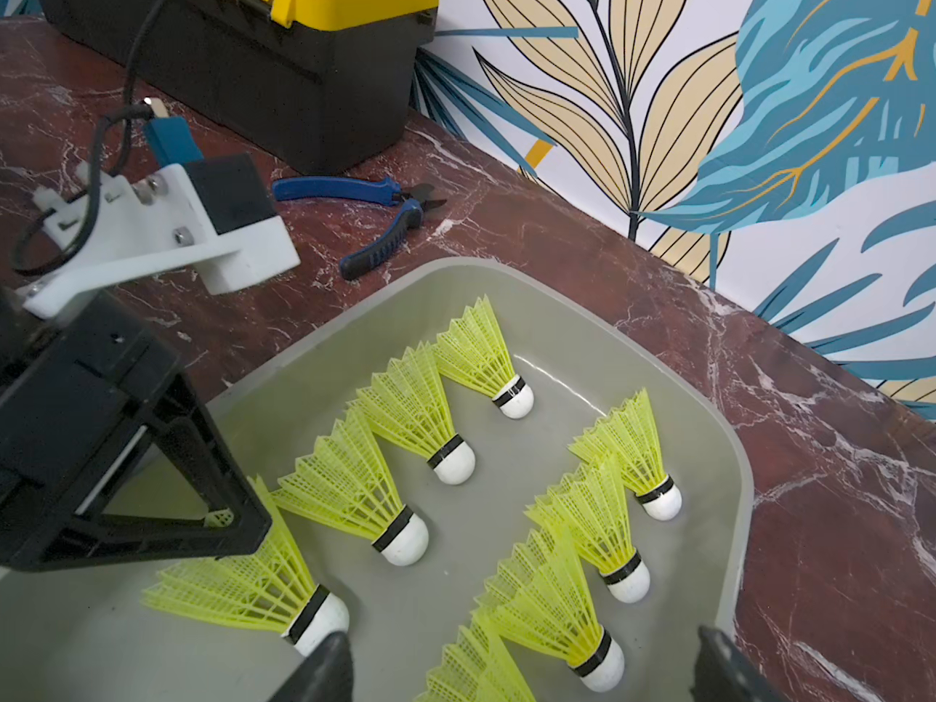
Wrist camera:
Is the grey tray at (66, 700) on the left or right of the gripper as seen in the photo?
I'd say left.

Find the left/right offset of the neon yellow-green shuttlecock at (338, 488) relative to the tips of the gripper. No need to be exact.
Should be 9 cm left.

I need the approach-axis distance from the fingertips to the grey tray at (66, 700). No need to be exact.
Still 6 cm.

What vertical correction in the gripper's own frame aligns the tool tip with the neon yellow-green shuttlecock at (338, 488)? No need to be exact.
It's 7 cm down in the gripper's frame.

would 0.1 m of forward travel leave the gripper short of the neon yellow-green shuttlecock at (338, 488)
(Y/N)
Y

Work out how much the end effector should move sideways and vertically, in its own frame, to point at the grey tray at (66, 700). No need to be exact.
You'd move 19 cm left and 11 cm down.

